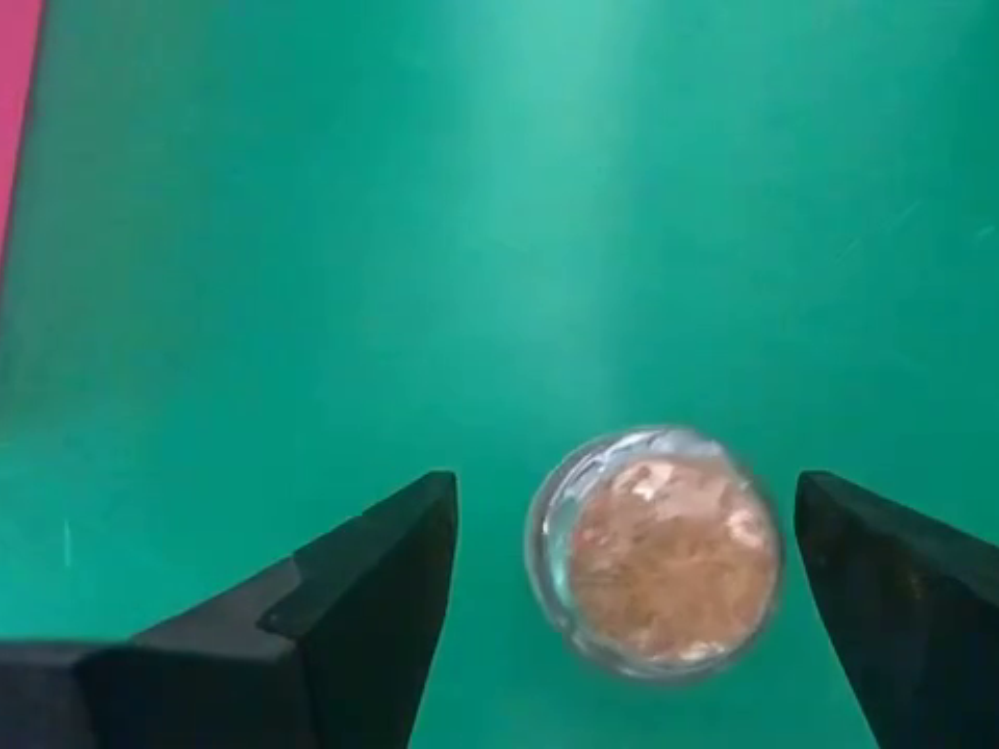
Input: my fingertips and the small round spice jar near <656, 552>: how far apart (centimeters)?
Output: 1.5
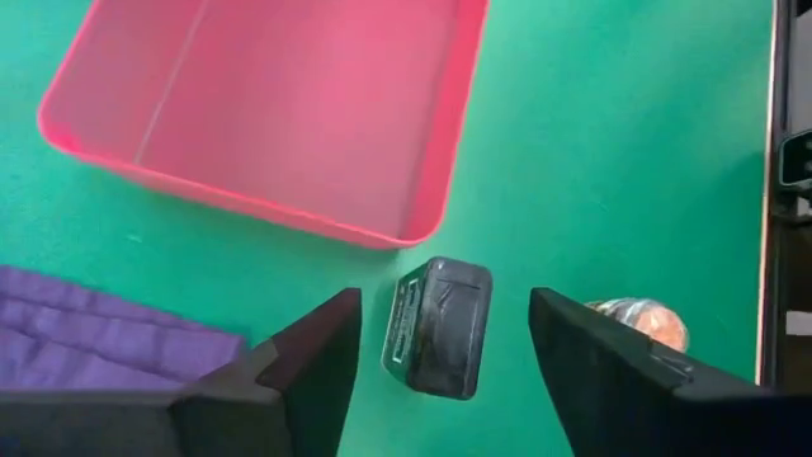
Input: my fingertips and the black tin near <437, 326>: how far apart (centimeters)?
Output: 7.1
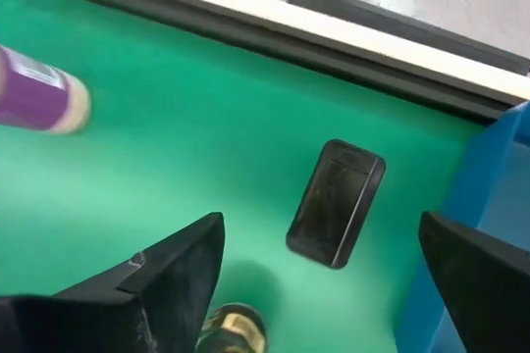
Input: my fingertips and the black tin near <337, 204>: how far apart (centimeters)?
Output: 4.1
